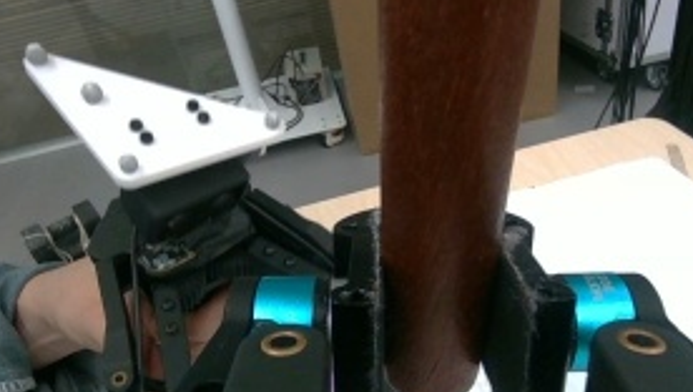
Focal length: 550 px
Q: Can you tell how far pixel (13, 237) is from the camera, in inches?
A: About 78.1 inches from the camera.
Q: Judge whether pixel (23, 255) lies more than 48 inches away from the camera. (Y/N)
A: Y.
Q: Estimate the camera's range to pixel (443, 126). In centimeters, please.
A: 7.4 centimeters, roughly.
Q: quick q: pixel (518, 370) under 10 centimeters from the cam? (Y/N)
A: Y.
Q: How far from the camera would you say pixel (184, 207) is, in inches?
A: It's about 8.2 inches away.
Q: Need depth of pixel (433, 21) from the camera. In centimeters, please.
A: Maybe 6.8 centimeters.
